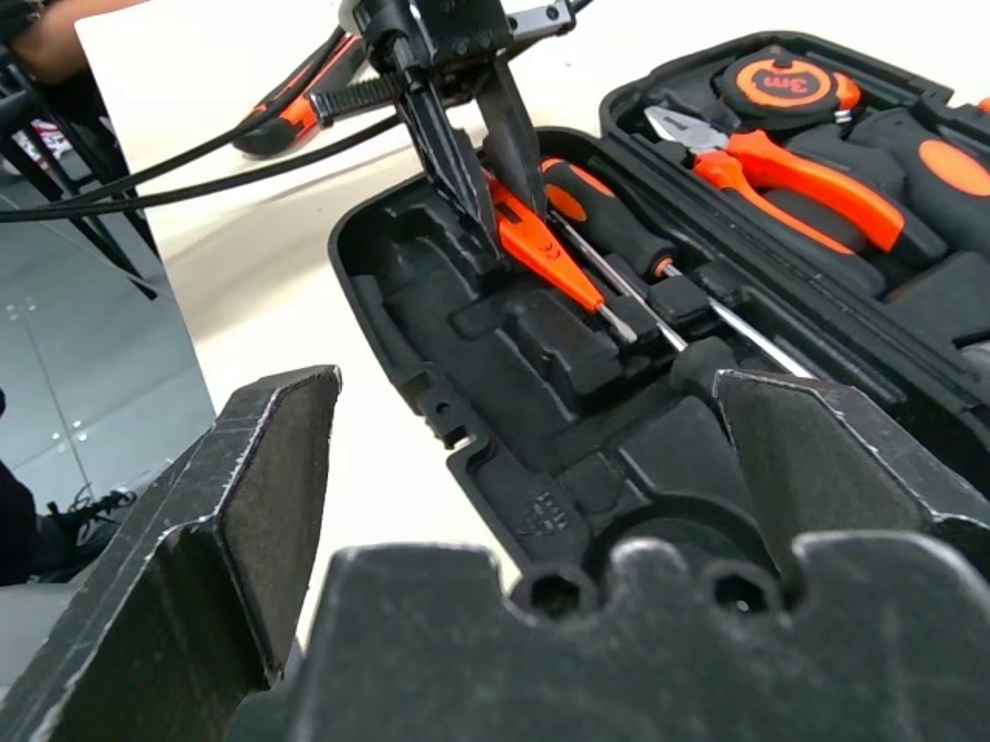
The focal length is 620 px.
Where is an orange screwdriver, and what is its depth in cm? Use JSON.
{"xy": [531, 243], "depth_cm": 24.9}
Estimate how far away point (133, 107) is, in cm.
42.6
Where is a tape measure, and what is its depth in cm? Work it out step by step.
Pixel: (778, 88)
Opposite edges: (729, 68), (845, 120)
Apparent size = √((845 - 729)² + (120 - 68)²) = 127 px
True size ≈ 6.4 cm
Distance from the camera = focal length × true size / apparent size = 620 × 6.4 / 127 = 31.2 cm
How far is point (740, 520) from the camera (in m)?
0.18
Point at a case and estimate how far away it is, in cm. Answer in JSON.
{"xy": [582, 455], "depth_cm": 21.3}
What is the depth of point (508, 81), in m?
0.25
